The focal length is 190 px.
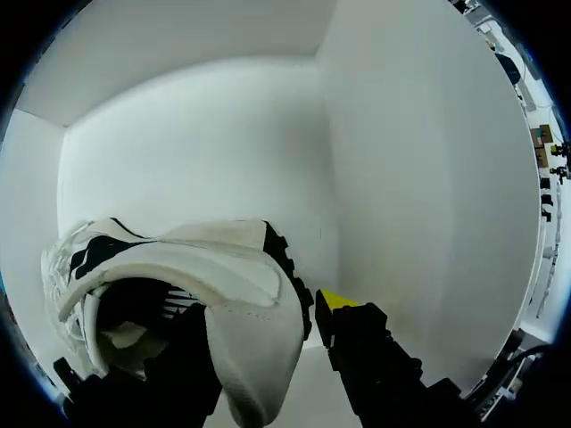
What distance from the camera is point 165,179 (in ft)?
0.437

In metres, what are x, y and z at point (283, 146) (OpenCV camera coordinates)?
(-0.001, -0.057, 0.141)

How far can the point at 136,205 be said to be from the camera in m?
0.131

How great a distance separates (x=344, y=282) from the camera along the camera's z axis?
0.466 ft

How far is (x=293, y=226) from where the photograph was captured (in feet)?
0.476

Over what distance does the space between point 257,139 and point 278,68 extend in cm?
8.1

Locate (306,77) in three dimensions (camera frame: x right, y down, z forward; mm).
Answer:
(21, -132, 140)

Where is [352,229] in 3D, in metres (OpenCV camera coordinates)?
(0.049, 0.008, 0.128)

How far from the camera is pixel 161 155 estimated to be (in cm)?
13.1

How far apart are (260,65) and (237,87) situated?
0.035m

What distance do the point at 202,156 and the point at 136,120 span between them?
96 mm

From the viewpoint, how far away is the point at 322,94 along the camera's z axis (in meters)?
0.142

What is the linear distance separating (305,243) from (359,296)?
5.9 centimetres

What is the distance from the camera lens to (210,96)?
0.435ft

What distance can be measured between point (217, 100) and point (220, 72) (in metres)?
0.035

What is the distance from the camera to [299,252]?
146 mm

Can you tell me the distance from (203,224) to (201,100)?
111mm

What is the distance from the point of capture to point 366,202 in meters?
0.108
